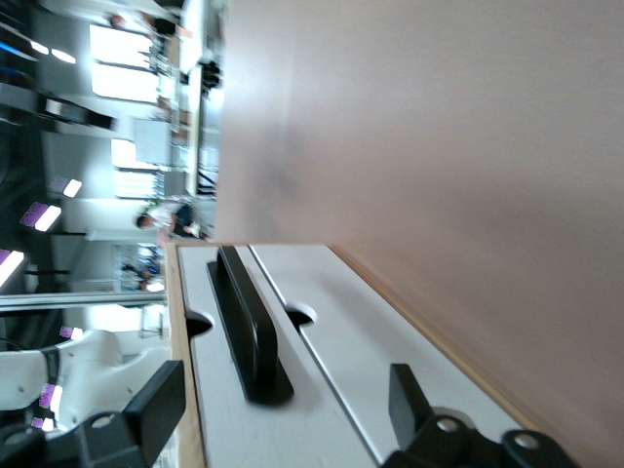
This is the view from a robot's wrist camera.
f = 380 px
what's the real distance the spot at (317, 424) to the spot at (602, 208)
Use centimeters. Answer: About 19.2 centimeters, straight-line.
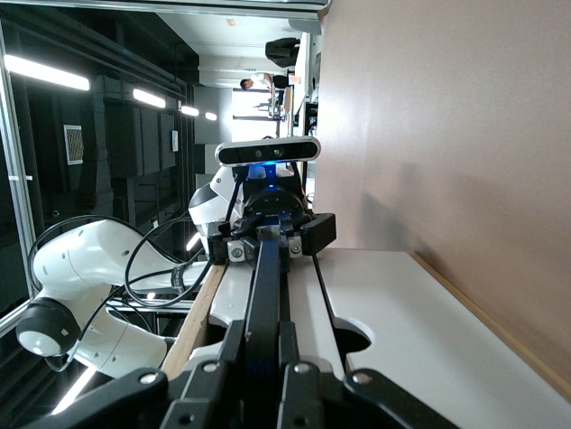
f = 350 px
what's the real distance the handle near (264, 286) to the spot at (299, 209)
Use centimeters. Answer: About 15.8 centimeters, straight-line.
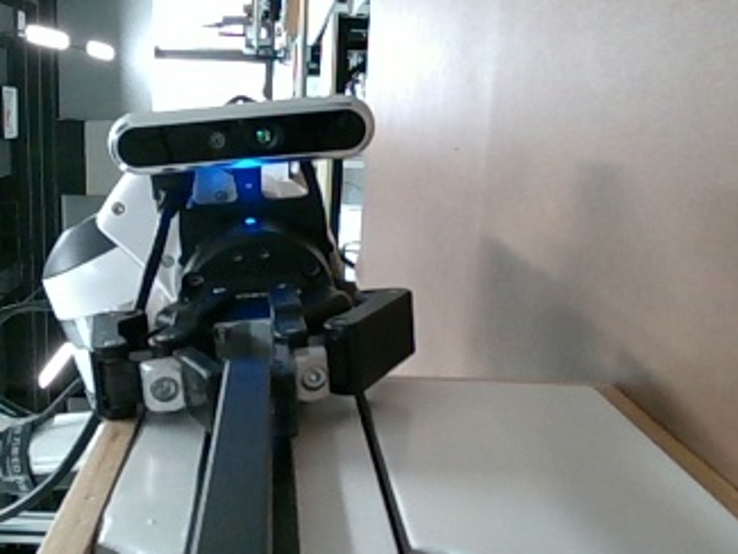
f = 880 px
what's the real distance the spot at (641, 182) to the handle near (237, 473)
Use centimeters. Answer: About 25.4 centimeters, straight-line.
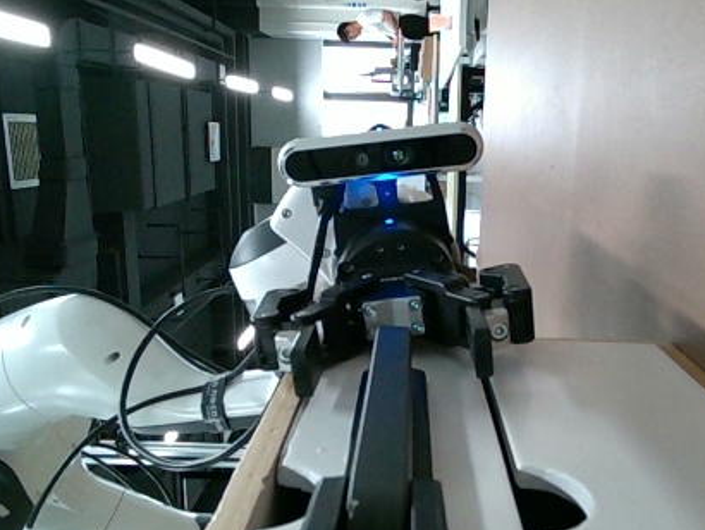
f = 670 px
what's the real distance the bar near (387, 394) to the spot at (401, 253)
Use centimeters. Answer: About 16.0 centimeters, straight-line.
